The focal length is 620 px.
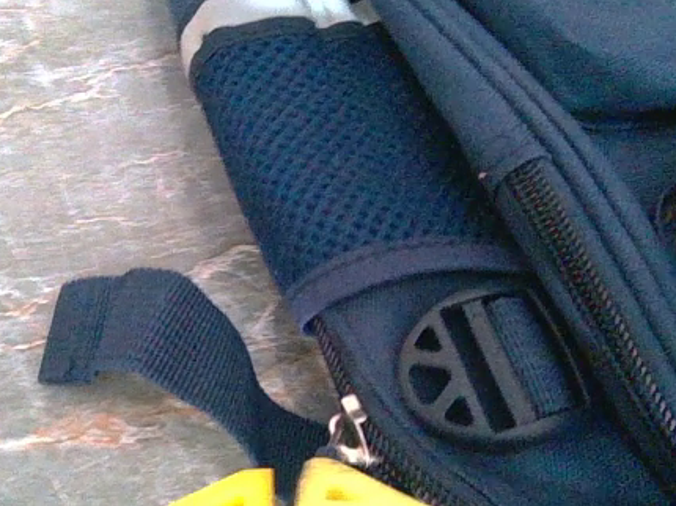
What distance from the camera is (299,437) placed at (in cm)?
14.3

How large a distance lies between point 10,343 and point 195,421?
4.9 centimetres

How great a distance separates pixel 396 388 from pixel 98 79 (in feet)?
0.43

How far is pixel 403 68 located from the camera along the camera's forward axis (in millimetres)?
155

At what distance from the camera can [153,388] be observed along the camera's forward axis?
5.82 inches

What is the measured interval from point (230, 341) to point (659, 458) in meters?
0.09

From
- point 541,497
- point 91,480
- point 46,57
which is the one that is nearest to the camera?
point 541,497

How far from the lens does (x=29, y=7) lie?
0.622 feet

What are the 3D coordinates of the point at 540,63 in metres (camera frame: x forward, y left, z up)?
(0.137, -0.043, 0.040)

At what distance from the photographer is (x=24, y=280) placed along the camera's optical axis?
15.2 centimetres

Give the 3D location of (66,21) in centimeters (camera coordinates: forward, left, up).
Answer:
(19.0, 8.6, 7.4)

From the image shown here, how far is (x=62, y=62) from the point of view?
0.601ft

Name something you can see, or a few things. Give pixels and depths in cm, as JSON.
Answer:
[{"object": "metal zip slider", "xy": [345, 432], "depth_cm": 12.1}]

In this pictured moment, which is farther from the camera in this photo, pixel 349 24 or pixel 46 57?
pixel 46 57

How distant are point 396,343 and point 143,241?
0.259ft

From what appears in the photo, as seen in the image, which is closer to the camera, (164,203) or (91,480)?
(91,480)

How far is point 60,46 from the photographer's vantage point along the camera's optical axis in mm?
186

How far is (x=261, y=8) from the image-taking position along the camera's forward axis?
0.15m
